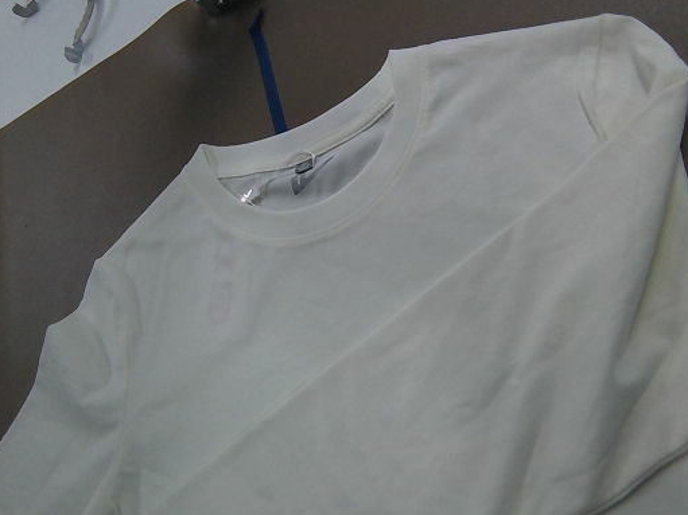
Comparing how far the spot at pixel (354, 253) and the spot at pixel (78, 430) are from the camera, the farther is the spot at pixel (78, 430).
In this image, the depth of the spot at pixel (547, 359) is roughly 13.4 inches.
From where the picture was taken, the spot at pixel (548, 74) is about 14.6 inches away.
Checking the spot at pixel (463, 347) against the spot at pixel (35, 178), the farther from the camera turns out to be the spot at pixel (35, 178).
From the viewpoint of this photo, the spot at pixel (498, 18) is 15.5 inches away.
